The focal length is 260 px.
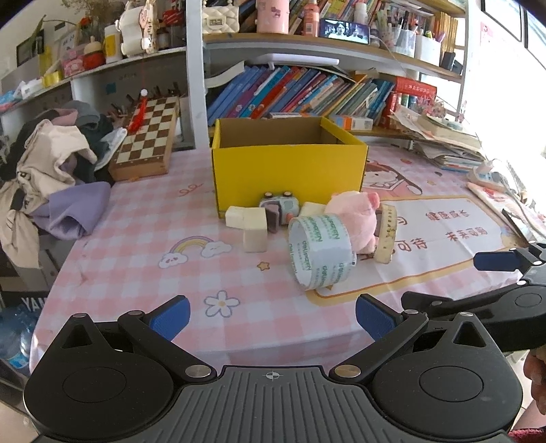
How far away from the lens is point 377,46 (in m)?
0.57

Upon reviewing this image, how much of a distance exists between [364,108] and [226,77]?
0.47 metres

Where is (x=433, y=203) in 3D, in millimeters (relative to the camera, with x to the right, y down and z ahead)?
(344, -69, 472)

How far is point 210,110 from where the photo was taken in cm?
69.5

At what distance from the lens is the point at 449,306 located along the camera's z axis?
12.3 centimetres

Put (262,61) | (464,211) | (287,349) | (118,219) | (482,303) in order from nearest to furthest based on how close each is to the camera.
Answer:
(482,303)
(287,349)
(118,219)
(464,211)
(262,61)

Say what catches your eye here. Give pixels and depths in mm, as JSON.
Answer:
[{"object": "table", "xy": [143, 259], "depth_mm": 326}, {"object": "box", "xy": [288, 172], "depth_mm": 370}]

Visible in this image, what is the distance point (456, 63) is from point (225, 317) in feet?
3.50

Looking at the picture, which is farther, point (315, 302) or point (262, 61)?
point (262, 61)

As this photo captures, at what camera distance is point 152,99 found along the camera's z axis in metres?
0.61

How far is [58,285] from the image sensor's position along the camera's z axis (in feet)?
0.89

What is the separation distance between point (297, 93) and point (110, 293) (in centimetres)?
73.1

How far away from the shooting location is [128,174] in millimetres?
515

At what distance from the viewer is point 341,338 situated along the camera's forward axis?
0.812 feet

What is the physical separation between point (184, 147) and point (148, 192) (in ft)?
1.04

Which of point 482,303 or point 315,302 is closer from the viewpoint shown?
point 482,303

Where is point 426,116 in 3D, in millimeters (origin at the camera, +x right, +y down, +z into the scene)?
(515, -403, 685)

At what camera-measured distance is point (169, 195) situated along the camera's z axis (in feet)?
1.53
